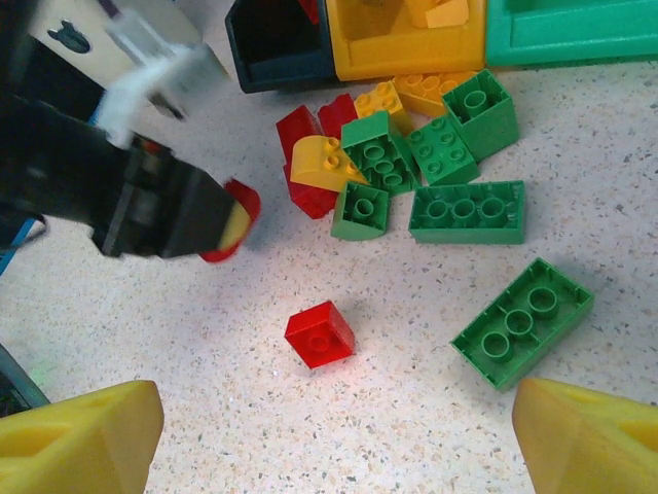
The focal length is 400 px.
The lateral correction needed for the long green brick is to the right.
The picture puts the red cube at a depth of 244 mm.
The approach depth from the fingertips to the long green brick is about 101 mm.
